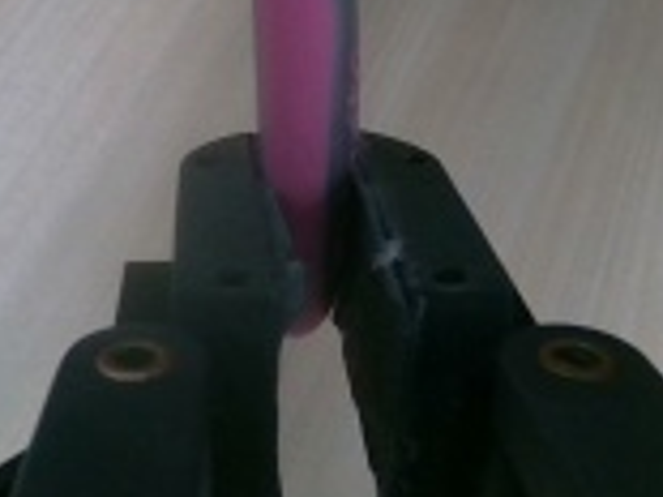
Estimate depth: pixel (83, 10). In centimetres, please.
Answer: 17.6
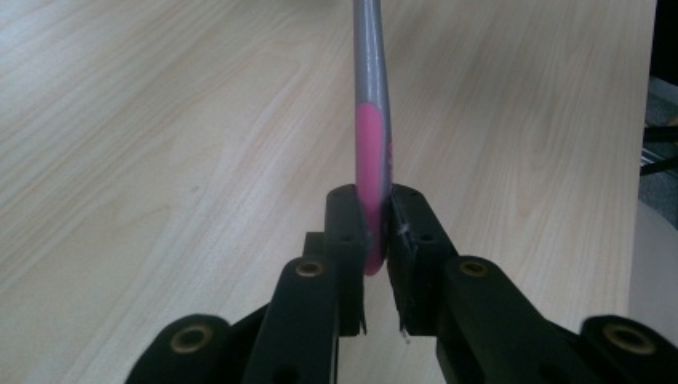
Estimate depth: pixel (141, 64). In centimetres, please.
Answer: 19.6
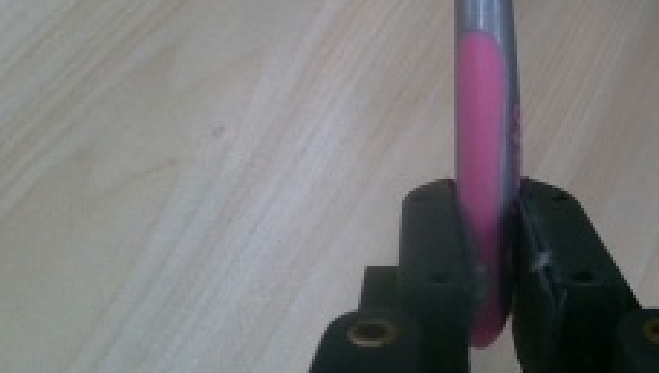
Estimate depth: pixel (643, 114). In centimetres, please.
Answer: 18.7
